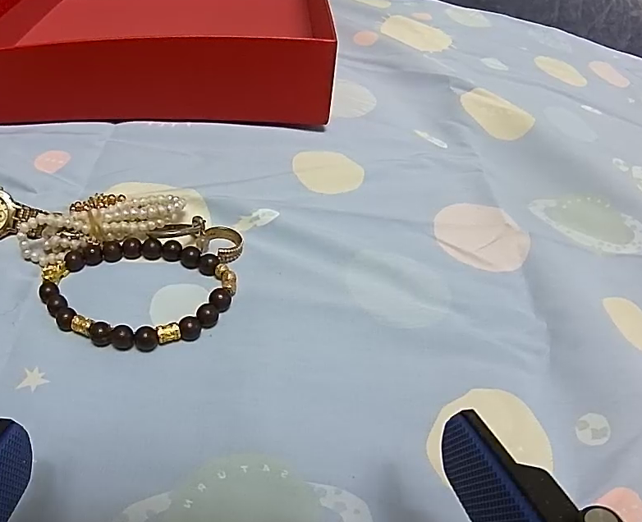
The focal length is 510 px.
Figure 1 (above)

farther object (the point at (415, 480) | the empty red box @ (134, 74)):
The empty red box @ (134, 74)
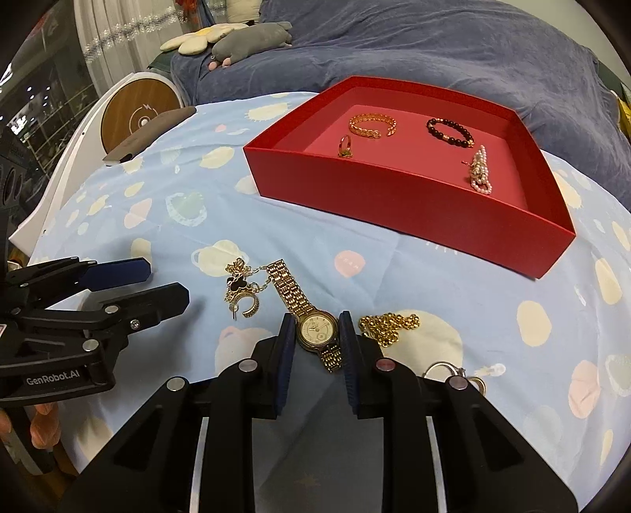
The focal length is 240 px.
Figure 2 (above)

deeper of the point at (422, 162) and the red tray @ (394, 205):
The point at (422, 162)
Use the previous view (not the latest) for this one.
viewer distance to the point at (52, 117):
24 cm
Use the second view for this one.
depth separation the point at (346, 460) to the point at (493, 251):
4 cm
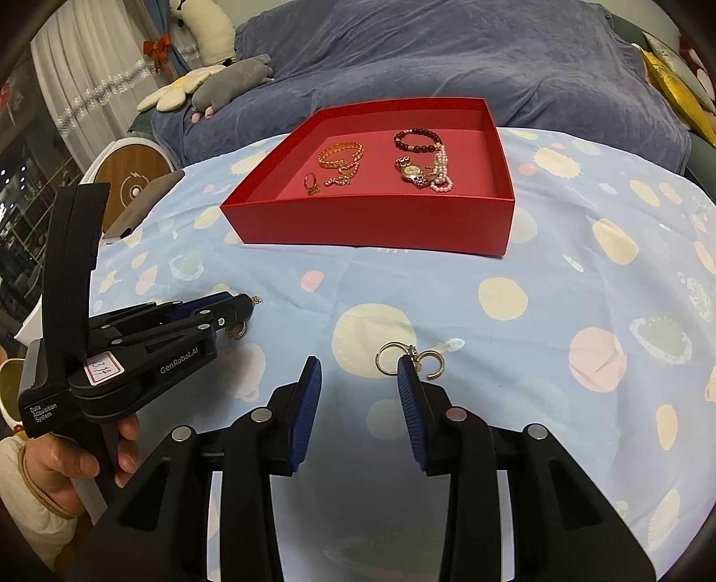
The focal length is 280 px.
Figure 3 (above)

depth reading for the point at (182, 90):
85 cm
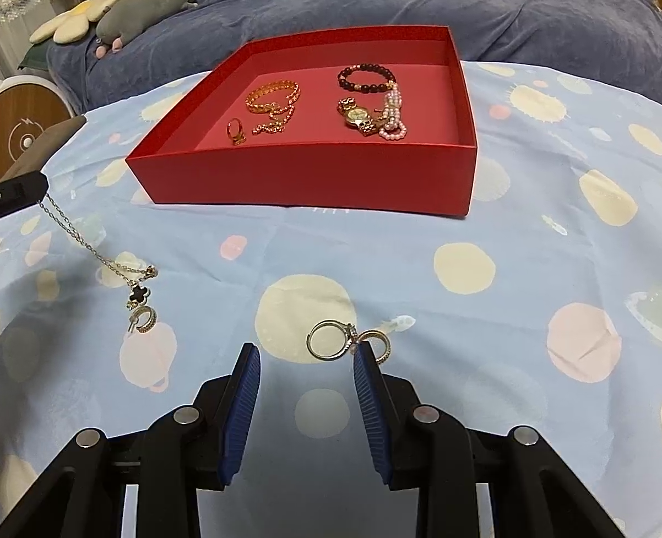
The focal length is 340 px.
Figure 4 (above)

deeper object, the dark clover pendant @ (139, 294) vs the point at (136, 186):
The point at (136, 186)
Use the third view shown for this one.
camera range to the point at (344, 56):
86 cm
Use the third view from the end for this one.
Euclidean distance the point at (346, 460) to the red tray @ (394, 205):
15 cm
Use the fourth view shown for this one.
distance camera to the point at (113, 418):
15 cm
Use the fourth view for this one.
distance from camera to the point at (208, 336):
17 cm
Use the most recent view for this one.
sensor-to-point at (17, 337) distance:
19 cm
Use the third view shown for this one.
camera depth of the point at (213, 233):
29 cm
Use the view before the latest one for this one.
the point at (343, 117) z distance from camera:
34 cm
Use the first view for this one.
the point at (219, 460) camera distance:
14 cm
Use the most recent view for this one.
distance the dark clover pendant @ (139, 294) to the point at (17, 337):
14 cm
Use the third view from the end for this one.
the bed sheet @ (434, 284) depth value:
14 cm
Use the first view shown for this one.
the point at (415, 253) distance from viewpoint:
21 cm
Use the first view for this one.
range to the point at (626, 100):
39 cm
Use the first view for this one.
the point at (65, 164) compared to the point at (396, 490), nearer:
The point at (396, 490)
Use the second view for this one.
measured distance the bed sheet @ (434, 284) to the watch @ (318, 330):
8 cm
